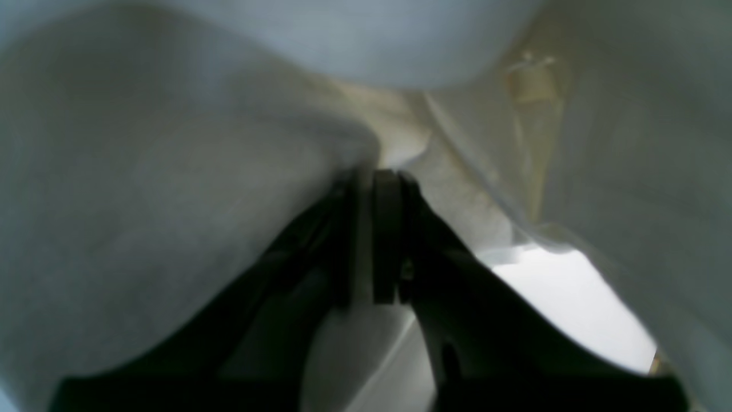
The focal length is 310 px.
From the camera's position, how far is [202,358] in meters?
0.050

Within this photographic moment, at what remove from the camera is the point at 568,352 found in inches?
2.11

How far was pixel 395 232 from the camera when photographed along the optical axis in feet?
0.315

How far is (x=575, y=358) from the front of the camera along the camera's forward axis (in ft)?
0.173

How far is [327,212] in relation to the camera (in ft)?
0.315
